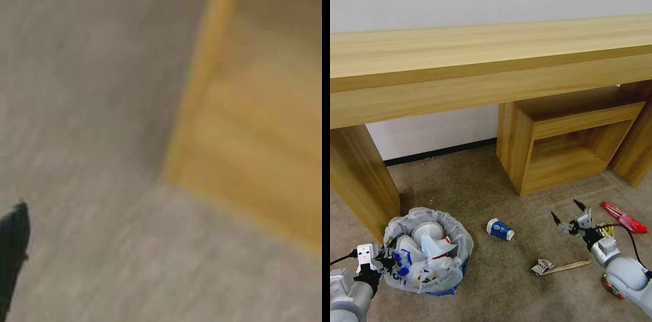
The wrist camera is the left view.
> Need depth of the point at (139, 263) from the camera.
0.387 m
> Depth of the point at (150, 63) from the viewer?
0.580 m
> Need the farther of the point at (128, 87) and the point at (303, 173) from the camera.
the point at (128, 87)
